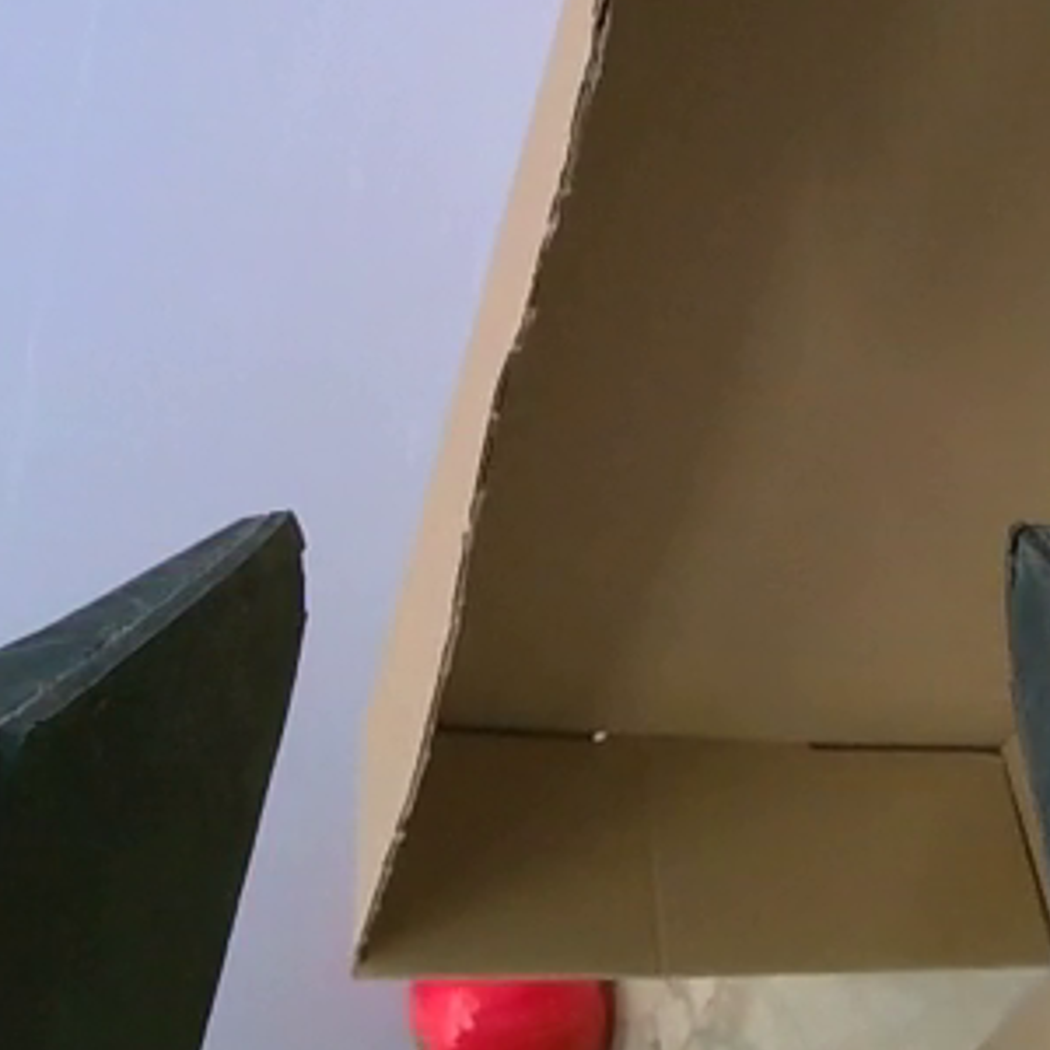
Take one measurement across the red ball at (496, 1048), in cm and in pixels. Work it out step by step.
Physical size ≈ 7.2 cm
Edge pixels: (418, 1048), (607, 1048)
Size in pixels = 607 − 418 = 189 px
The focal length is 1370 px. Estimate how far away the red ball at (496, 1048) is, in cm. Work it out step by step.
Distance from the camera = focal length × physical size ÷ size in pixels = 1370 × 7.2 ÷ 189 = 52.2 cm
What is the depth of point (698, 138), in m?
0.22
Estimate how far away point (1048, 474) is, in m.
0.30
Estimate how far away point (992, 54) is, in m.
0.22
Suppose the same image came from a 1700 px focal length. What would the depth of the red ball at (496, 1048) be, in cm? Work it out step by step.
Distance from the camera = focal length × physical size ÷ size in pixels = 1700 × 7.2 ÷ 189 = 64.8 cm
